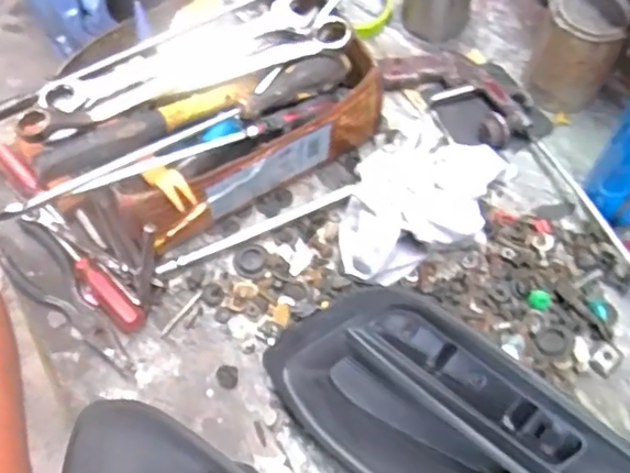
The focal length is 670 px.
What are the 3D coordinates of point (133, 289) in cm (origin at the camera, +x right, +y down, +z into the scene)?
(-16.0, 4.7, 59.2)

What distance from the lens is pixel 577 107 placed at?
0.658 m

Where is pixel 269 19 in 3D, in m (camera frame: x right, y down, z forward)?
(-0.040, -0.191, 0.588)

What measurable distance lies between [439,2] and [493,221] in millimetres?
221

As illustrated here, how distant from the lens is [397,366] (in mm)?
498

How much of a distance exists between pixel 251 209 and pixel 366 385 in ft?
0.654

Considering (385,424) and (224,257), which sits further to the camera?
(224,257)

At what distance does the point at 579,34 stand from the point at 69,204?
0.472m

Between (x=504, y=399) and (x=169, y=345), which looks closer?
(x=504, y=399)

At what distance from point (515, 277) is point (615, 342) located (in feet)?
0.305

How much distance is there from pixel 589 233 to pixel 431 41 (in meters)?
0.258

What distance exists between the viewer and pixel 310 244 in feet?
2.004

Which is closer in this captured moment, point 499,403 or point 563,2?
point 499,403

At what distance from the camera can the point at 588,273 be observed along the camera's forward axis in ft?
1.891

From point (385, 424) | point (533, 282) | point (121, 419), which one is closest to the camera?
point (121, 419)

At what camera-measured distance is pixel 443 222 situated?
0.543 metres

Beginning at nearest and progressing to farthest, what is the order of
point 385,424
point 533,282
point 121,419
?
point 121,419
point 385,424
point 533,282

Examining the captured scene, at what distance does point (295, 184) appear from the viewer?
0.641 metres

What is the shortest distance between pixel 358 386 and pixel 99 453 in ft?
0.650

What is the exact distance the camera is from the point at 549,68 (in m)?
0.629

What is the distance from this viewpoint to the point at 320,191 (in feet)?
2.098

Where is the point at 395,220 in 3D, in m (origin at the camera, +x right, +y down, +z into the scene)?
(0.065, -0.013, 0.547)

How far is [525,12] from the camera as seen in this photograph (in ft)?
2.344
